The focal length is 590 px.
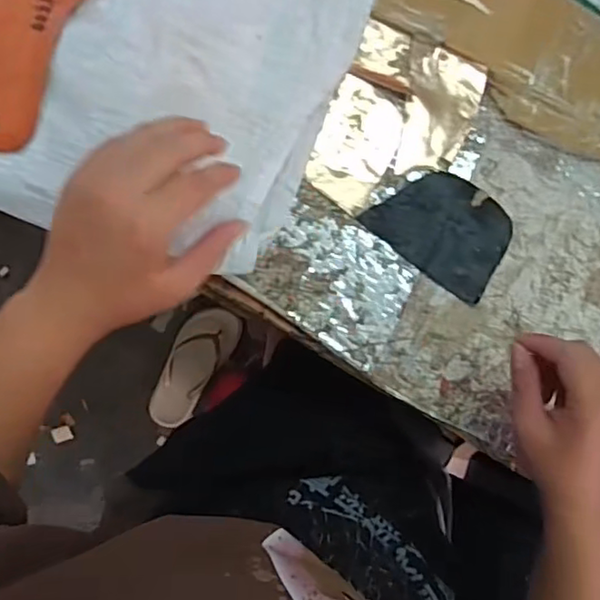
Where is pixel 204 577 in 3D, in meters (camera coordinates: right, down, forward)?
(-0.045, 0.130, 0.265)

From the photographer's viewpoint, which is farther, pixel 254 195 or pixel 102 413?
pixel 102 413

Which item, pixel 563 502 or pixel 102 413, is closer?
pixel 563 502

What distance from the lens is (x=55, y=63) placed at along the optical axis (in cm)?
46.1

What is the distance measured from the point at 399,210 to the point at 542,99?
0.479 feet

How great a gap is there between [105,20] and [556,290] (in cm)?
39.0

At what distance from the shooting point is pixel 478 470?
56.8cm

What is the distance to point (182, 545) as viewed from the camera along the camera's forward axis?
284mm

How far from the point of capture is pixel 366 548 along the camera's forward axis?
43.2 cm

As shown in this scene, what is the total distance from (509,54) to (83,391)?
3.239ft

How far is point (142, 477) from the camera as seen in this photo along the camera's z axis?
55.0 centimetres

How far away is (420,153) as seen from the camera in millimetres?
486

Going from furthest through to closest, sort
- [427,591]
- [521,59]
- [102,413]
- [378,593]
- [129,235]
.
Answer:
[102,413]
[521,59]
[427,591]
[378,593]
[129,235]

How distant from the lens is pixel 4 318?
1.261 feet

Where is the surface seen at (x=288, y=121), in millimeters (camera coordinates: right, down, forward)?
(-7, -130, 478)

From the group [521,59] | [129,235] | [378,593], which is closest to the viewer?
[129,235]

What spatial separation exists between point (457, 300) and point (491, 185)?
9.6 cm

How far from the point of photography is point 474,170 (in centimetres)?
49.1

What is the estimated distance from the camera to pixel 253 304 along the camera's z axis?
47.6 centimetres

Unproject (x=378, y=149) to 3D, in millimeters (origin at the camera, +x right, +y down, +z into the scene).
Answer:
(63, -114, 489)

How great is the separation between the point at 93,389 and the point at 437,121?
923 millimetres

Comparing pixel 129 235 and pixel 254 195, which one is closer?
pixel 129 235

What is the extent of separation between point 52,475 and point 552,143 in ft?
3.479
